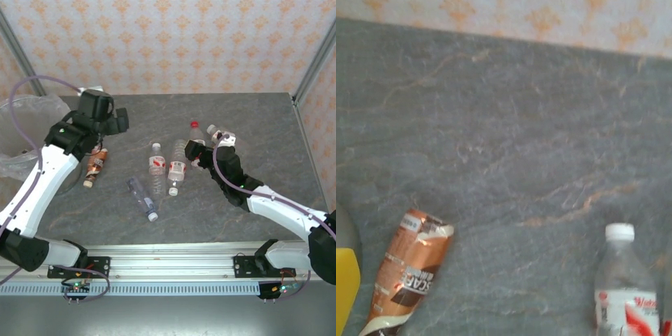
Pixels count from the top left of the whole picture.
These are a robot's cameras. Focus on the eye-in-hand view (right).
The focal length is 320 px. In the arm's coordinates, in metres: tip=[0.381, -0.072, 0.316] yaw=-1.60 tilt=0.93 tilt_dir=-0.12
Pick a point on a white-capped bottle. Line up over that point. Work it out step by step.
White-capped bottle: at (624, 283)
Where the gripper would land: (488, 298)
Offset right in the image ~ 0.138 m
Offset up in the image ~ 0.012 m
Image right, in the arm's axes = (cos(yaw), sin(yaw)) = (cos(-1.60), sin(-1.60)) = (-0.029, -1.000)
Image up, in the arm's axes = (-sin(yaw), cos(yaw)) = (1.000, -0.029)
Move = offset right * image right + offset up * image up = 0.138 * (-0.029, -1.000) + 0.012 * (1.000, -0.029) = (0.008, -0.138) m
New position = tip + move = (0.381, -0.072) + (0.008, -0.138) = (0.389, -0.210) m
Length of the move = sqrt(0.008**2 + (-0.138)**2) = 0.138 m
Lined up already (within 0.02 m)? 0.138 >= 0.02, so no
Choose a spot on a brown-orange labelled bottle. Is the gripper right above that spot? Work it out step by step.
Brown-orange labelled bottle: at (409, 271)
Where the gripper would land: (488, 298)
Offset right in the image ~ -0.081 m
Offset up in the image ~ 0.023 m
Image right, in the arm's axes = (cos(yaw), sin(yaw)) = (cos(-1.60), sin(-1.60)) = (-0.029, -1.000)
Image up, in the arm's axes = (-sin(yaw), cos(yaw)) = (1.000, -0.029)
Move = offset right * image right + offset up * image up = -0.081 * (-0.029, -1.000) + 0.023 * (1.000, -0.029) = (0.025, 0.080) m
New position = tip + move = (0.381, -0.072) + (0.025, 0.080) = (0.406, 0.008) m
Length of the move = sqrt(0.025**2 + 0.080**2) = 0.084 m
Lined up (within 0.02 m)? 0.084 >= 0.02, so no
